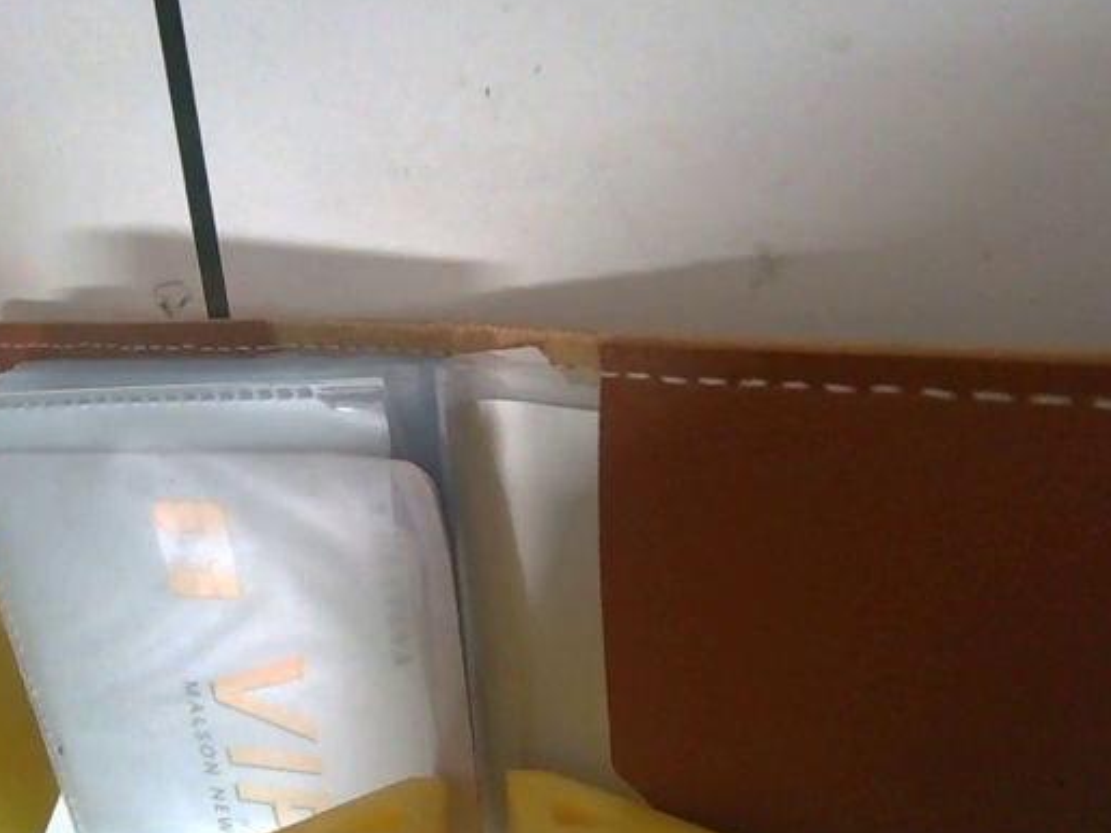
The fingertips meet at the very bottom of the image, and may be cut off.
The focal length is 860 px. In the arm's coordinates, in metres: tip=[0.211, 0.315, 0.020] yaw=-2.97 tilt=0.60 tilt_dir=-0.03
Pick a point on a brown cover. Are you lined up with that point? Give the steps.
Brown cover: at (879, 555)
Spot straight below the gripper: (483, 813)
Gap right in the picture ≈ 0.034 m
Gap up in the picture ≈ 0.038 m
Picture right, in the arm's axes = (cos(yaw), sin(yaw)) = (cos(-2.97), sin(-2.97)) = (-0.985, -0.171)
Picture up, in the arm's axes = (-sin(yaw), cos(yaw)) = (0.171, -0.985)
Move = gap right * picture right + gap up * picture up = 0.034 * (-0.985, -0.171) + 0.038 * (0.171, -0.985) = (-0.027, -0.043) m
Target = tip + move = (0.211, 0.315) + (-0.027, -0.043) = (0.184, 0.272) m
Length of the move = sqrt((-0.027)^2 + (-0.043)^2) = 0.051 m
Lined up (within 0.02 m)? 0.051 >= 0.02, so no
